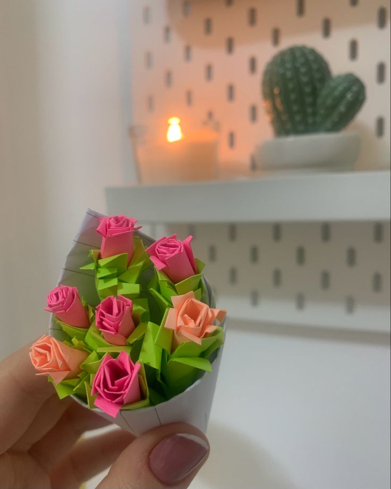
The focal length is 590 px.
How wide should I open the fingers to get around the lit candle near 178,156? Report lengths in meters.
around 0.065 m

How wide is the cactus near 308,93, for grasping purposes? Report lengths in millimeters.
around 76 mm

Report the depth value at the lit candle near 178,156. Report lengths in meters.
around 0.477 m

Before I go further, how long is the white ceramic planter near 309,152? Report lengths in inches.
around 3.1 in

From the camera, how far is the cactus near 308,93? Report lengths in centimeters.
around 44.6 cm

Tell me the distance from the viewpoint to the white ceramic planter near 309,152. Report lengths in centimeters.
around 44.5 cm

